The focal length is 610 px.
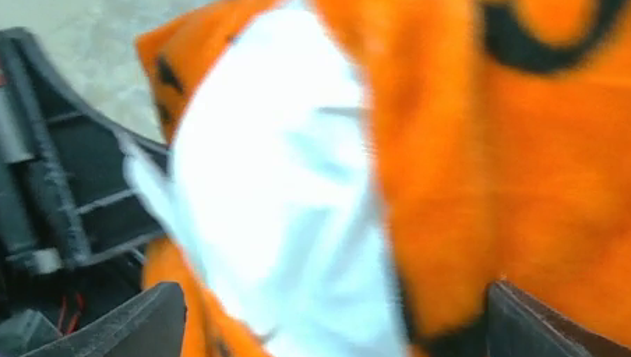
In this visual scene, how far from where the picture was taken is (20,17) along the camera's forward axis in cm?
51.2

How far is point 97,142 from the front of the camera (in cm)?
26.9

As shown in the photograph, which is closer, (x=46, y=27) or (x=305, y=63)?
(x=305, y=63)

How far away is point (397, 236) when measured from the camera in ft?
0.504

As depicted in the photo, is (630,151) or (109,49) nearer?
(630,151)

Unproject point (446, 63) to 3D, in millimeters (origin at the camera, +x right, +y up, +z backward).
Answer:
(33, 28, -153)

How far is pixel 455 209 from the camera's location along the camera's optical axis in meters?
0.150

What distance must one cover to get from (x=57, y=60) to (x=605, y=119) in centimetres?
45.1

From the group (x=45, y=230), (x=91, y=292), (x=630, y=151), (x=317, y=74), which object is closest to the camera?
(x=630, y=151)

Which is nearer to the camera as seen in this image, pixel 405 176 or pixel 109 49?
pixel 405 176

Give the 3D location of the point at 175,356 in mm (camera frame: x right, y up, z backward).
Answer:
(-33, -42, -140)

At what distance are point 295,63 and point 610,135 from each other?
9.0cm

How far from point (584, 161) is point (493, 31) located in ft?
0.130

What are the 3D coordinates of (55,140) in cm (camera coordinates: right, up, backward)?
(-10.9, 1.6, -25.9)

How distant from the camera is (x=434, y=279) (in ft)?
0.495

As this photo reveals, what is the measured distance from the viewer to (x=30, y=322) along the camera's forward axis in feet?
1.484

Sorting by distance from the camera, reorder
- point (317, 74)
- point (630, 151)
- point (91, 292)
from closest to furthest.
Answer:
point (630, 151)
point (317, 74)
point (91, 292)

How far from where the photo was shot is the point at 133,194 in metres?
0.279

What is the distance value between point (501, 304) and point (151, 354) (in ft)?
0.247

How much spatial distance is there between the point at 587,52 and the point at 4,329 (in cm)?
46.3

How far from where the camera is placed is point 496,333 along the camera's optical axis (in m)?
0.136

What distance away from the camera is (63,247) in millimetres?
257

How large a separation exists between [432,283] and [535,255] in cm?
2.7
